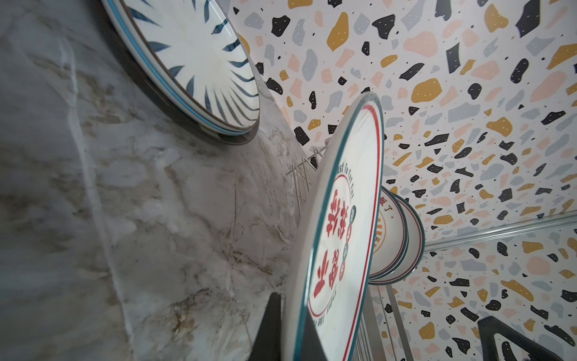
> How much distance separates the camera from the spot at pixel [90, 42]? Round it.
The camera is separated from the spot at pixel [90, 42] by 16 cm.
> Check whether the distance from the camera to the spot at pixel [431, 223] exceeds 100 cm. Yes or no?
no
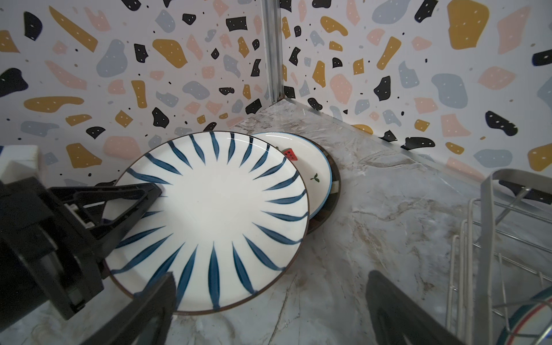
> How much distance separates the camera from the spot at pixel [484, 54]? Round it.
The camera is separated from the spot at pixel [484, 54] by 26 cm.
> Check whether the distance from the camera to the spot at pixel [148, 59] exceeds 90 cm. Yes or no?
no
